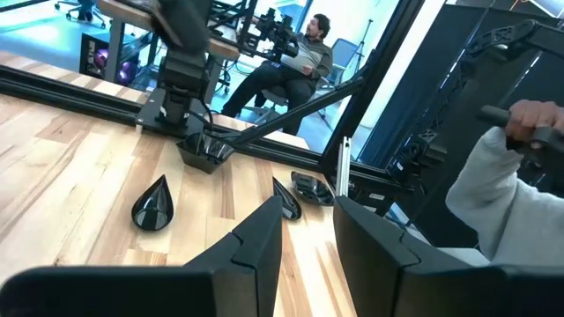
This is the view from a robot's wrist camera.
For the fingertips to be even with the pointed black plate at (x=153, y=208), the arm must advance 9.0 inches.
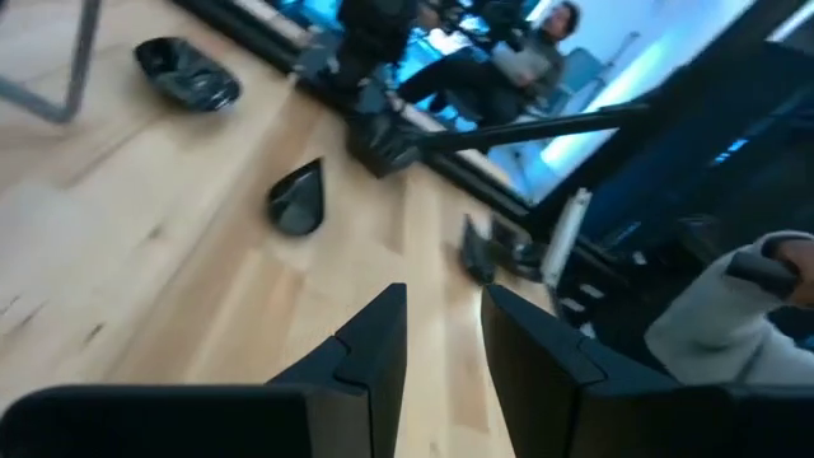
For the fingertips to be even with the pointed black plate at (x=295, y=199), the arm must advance 9.3 inches.
